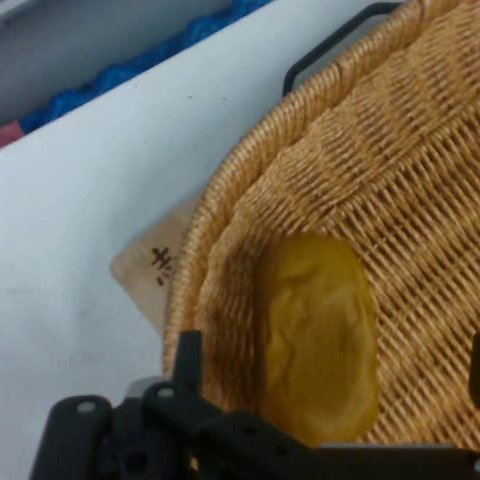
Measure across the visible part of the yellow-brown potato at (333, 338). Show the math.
Real size ≈ 4.8 cm
Edge pixels: (258, 341), (375, 337)
Apparent size = √((375 − 258)² + (341 − 337)²) = 117 px
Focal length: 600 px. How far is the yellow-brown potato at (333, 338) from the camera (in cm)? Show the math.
Depth = focal length × real size / apparent size = 600 × 4.8 / 117 = 24.6 cm
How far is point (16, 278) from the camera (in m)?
0.323
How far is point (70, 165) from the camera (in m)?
0.335
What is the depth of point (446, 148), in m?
0.314
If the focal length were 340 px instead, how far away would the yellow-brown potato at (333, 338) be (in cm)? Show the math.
Depth = focal length × real size / apparent size = 340 × 4.8 / 117 = 13.9 cm
